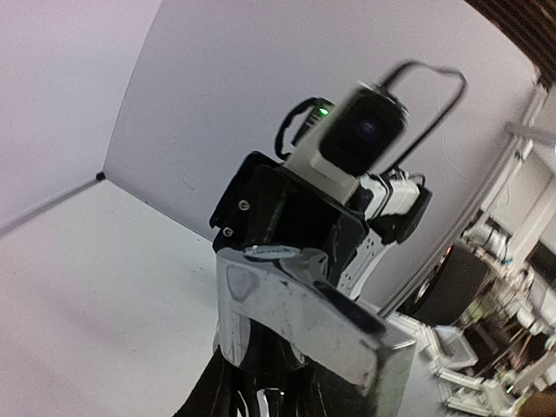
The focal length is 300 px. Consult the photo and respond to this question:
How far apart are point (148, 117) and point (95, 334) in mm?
610

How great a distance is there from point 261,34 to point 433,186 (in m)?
0.61

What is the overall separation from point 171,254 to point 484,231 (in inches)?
80.13

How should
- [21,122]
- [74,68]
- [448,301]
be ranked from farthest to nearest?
1. [448,301]
2. [74,68]
3. [21,122]

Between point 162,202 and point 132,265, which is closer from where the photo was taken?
point 132,265

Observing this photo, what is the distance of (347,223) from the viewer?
0.18m

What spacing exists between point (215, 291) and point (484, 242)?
6.329 ft

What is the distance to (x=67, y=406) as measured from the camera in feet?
0.99

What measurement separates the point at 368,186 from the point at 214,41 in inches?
23.13

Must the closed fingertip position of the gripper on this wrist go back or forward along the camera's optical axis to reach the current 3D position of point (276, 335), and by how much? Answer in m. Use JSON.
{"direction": "back", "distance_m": 0.030}

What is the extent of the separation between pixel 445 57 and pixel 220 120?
62.5cm

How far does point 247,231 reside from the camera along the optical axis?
0.18m

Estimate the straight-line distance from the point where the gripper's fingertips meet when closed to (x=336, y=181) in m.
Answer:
0.12

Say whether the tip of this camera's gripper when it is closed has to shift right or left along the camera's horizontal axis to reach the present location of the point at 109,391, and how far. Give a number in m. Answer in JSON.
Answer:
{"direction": "left", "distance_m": 0.264}

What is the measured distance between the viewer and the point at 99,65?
1.966 ft

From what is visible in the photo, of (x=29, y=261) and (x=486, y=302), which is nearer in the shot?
(x=29, y=261)

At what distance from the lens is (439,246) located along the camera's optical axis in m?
0.78

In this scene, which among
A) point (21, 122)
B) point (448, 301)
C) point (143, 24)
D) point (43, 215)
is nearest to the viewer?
point (21, 122)

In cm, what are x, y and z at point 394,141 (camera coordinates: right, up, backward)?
(7.3, 3.6, -16.0)

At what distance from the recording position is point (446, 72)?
619 mm

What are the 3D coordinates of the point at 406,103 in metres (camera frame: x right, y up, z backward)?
(0.345, 0.253, -0.671)

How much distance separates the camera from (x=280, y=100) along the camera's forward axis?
0.72m

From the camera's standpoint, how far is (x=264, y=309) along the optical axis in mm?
65

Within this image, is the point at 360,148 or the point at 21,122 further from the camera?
the point at 21,122

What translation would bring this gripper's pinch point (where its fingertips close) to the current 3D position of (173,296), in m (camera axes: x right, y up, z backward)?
(-0.219, -0.158, -0.525)

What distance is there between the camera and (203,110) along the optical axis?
2.513 feet

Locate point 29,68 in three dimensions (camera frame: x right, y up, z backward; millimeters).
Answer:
(-464, 260, -395)
